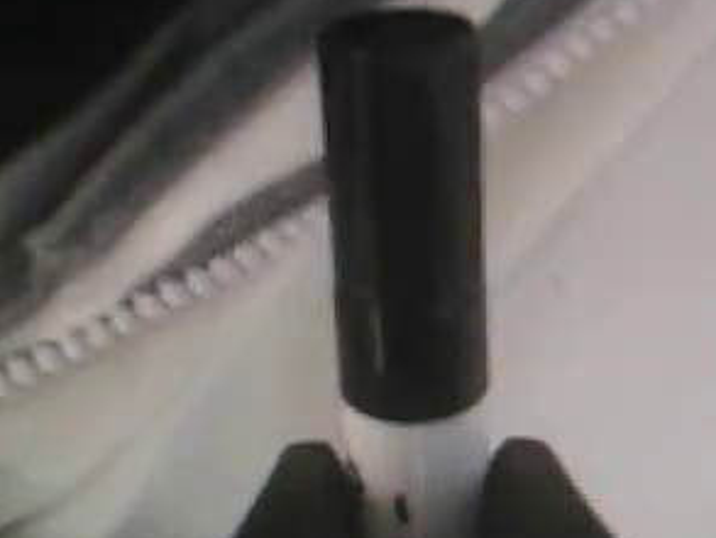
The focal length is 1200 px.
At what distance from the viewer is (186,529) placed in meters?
0.262

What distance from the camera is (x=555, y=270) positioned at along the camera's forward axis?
9.37 inches

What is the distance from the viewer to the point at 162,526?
0.864ft

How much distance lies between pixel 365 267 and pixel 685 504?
0.148m

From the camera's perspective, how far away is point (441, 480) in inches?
4.19

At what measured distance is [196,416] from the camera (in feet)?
0.862

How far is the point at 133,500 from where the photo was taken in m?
0.263

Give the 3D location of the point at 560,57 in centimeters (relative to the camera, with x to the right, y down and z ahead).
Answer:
(2.8, -3.0, 16.8)

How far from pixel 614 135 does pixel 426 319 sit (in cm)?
13.6

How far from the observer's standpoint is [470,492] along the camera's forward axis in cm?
10.8

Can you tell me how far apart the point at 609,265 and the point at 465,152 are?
0.466 ft

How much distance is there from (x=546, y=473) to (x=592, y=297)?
131mm

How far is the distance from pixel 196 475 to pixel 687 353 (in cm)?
10.7

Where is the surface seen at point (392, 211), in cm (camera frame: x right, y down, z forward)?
(0.3, -0.5, 9.8)

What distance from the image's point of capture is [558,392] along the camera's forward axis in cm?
23.7

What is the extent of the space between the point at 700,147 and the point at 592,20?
70 millimetres

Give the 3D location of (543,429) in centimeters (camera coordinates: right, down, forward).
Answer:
(3.7, 3.2, 23.8)

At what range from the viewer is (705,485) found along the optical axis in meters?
0.227
